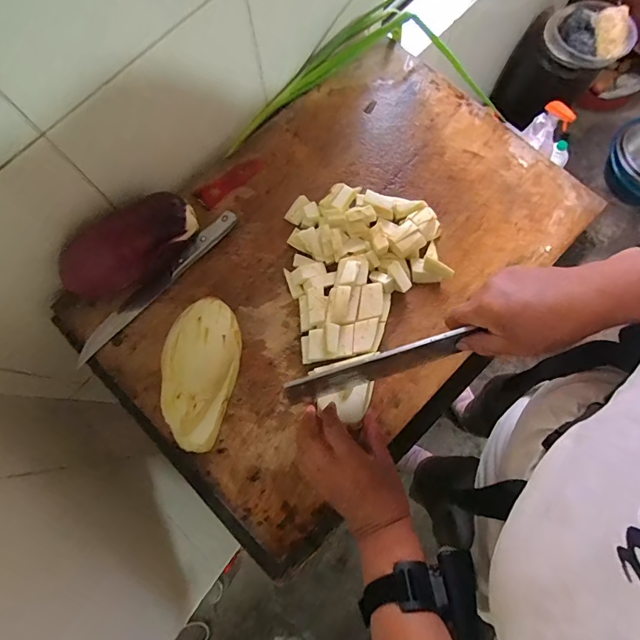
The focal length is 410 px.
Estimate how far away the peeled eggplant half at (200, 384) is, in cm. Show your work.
Edges: (218, 298), (177, 443)
Actual size parallel to the image plane ≈ 16.7 cm
Size in the image = sqrt((218 - 177)^2 + (443 - 298)^2) = 151 px
Depth = focal length * actual size / size in the image = 410 * 16.7 / 151 = 45.3 cm
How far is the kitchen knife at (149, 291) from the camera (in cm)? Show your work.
Edges: (79, 356), (234, 213)
Actual size parallel to the image plane ≈ 25.2 cm
Size in the image = sqrt((234 - 79)^2 + (356 - 213)^2) = 211 px
Depth = focal length * actual size / size in the image = 410 * 25.2 / 211 = 49.0 cm
